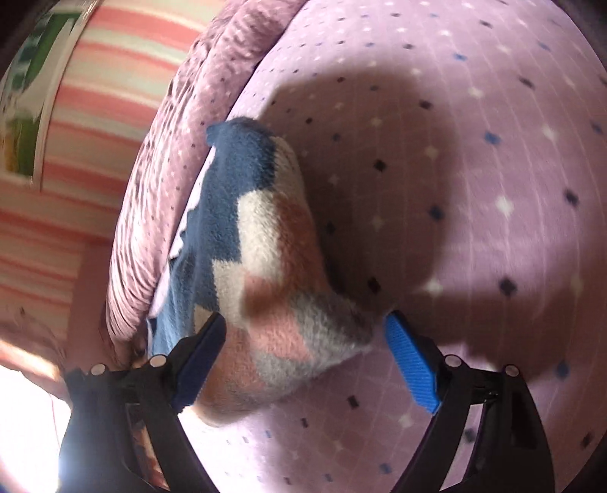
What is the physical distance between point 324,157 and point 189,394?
0.17 metres

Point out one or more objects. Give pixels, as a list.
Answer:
- pink-and-white striped wall (95, 125)

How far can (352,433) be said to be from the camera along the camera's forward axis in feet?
0.34

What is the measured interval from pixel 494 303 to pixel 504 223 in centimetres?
3.4

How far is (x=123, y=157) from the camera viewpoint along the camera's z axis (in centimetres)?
106.9

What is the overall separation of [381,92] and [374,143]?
0.05 m

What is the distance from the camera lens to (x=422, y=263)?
101 millimetres

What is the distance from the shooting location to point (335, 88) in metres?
0.17

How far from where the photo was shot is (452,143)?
0.311 ft

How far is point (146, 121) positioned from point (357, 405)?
1571 millimetres

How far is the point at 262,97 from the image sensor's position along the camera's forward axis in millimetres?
290

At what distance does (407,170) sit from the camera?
0.12 metres

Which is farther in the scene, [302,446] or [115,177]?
[115,177]

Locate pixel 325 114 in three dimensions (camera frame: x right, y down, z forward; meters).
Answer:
(0.018, -0.116, 0.176)

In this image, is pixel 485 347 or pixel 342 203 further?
pixel 342 203

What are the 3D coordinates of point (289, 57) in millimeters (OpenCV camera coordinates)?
(-22, -286, 261)

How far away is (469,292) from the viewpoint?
0.266ft

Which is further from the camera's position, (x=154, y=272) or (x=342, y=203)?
(x=154, y=272)
